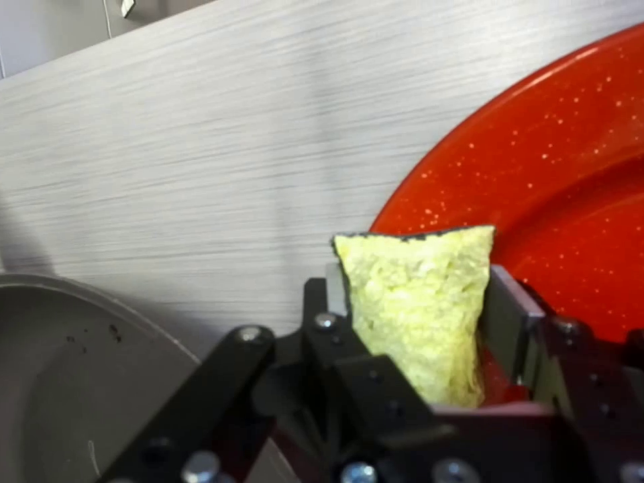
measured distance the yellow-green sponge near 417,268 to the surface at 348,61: 9.1 centimetres.
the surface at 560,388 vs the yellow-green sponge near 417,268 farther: The yellow-green sponge near 417,268.
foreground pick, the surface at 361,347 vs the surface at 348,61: The surface at 361,347.
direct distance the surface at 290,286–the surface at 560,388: 13.9 centimetres.
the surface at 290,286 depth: 22.1 centimetres.
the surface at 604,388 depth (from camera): 9.6 centimetres.
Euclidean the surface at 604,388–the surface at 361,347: 5.0 centimetres.
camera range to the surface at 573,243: 16.1 centimetres.
